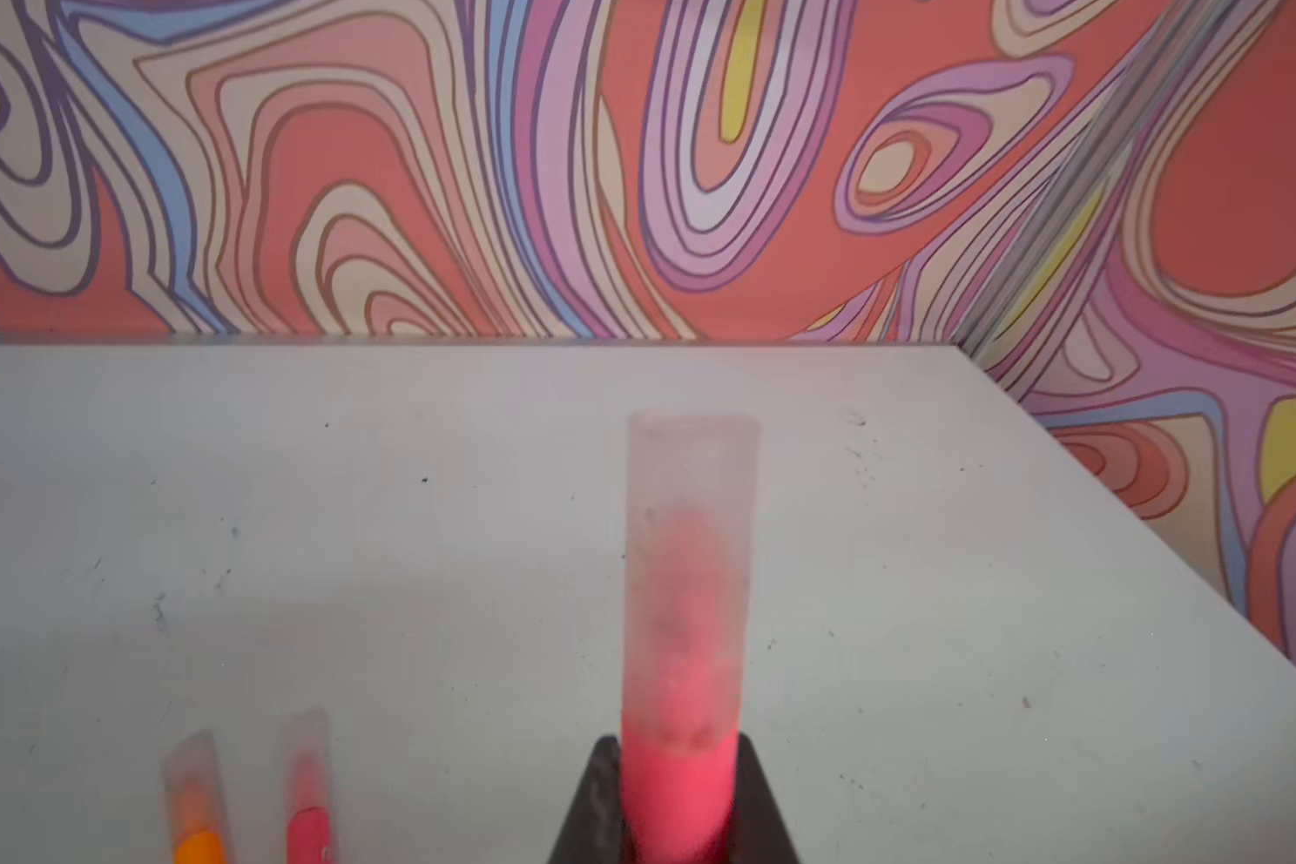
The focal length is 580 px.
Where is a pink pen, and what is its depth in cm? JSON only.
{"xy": [685, 814], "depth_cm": 7.0}
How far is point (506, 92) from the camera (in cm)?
42.6
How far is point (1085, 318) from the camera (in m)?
0.691
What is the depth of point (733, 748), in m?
0.074
